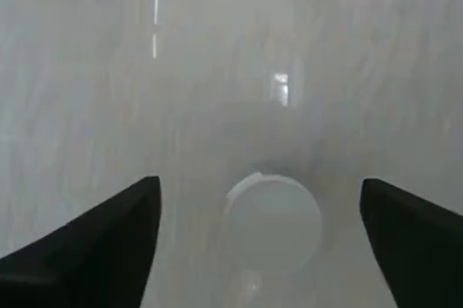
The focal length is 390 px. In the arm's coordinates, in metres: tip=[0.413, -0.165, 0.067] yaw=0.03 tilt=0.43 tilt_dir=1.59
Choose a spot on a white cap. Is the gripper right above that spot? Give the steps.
White cap: pixel (272, 215)
Spot straight below the gripper: (263, 193)
Offset right in the picture ≈ 0.001 m
Offset up in the picture ≈ -0.005 m
Picture right, in the arm's axes = (cos(yaw), sin(yaw)) = (cos(0.03), sin(0.03)) = (1.000, 0.030)
Picture up, in the arm's axes = (-sin(yaw), cos(yaw)) = (-0.030, 1.000)
Move = offset right * picture right + offset up * picture up = 0.001 * (1.000, 0.030) + (-0.005) * (-0.030, 1.000) = (0.001, -0.005) m
Goal = tip + move = (0.413, -0.165) + (0.001, -0.005) = (0.414, -0.170) m
Length of the move = sqrt(0.001^2 + (-0.005)^2) = 0.005 m
Lined up (within 0.02 m)? 0.005 < 0.02, so yes
